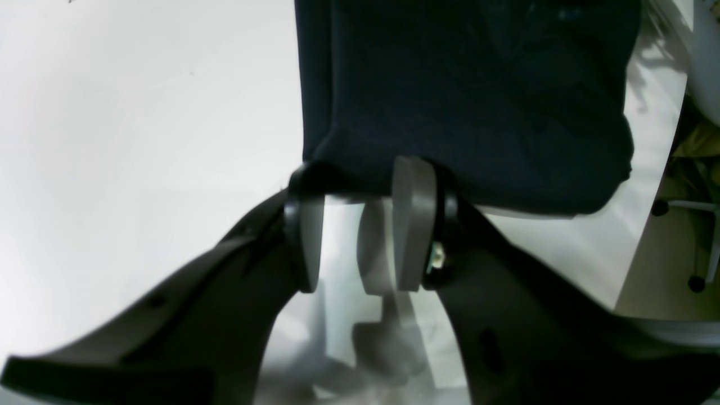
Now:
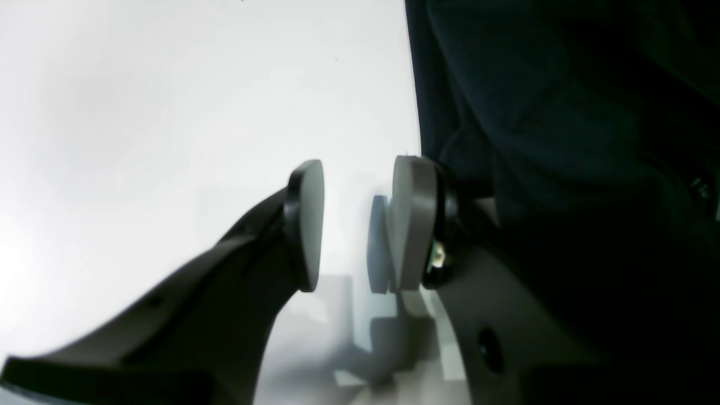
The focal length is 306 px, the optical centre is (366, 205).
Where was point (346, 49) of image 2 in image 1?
[207, 59]
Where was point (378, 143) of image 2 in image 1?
[245, 175]
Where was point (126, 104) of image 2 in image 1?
out of view
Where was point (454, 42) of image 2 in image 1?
[340, 55]
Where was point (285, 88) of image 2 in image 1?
[120, 105]
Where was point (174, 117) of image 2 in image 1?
out of view
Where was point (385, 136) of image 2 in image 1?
[254, 166]
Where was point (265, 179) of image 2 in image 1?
[85, 225]
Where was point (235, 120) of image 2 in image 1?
[44, 148]
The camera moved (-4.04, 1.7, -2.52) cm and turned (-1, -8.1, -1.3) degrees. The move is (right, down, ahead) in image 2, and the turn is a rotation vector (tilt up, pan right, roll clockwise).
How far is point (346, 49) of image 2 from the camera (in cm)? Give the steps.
Match in image 1: (207, 59)
Lens distortion: small
Without the rotation = (207, 59) rotated by (1, 8.1, 1.3) degrees = (261, 58)
Shift in x = 261 - 346 = -85 px
Pixels from centre = 261 - 366 = -105 px
Depth = (focal length · move right - pixels from centre · move ahead) / shift = (306 · (-4.04) - (-105) · (-2.52)) / (-85) = (-1236.24 - 264.6) / (-85) = -1500.84 / (-85) = 17.7 cm
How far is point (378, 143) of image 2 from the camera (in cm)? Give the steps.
Match in image 1: (245, 175)
Lens distortion: small
Without the rotation = (245, 175) rotated by (1, 8.1, 1.3) degrees = (293, 169)
Shift in x = 293 - 378 = -85 px
Pixels from centre = 293 - 366 = -73 px
Depth = (focal length · move right - pixels from centre · move ahead) / shift = (306 · (-4.04) - (-73) · (-2.52)) / (-85) = (-1236.24 - 183.96) / (-85) = -1420.2 / (-85) = 16.7 cm
